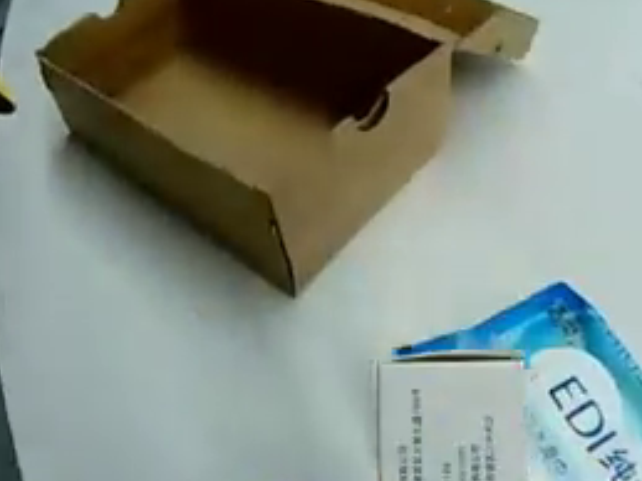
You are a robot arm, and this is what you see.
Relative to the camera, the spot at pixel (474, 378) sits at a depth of 9 cm.
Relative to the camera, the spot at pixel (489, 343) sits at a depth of 23 cm.
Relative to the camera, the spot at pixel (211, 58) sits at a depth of 46 cm.
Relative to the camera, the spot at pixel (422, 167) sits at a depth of 35 cm.
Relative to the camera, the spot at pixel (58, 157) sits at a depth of 42 cm.
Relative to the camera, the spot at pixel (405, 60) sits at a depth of 32 cm.
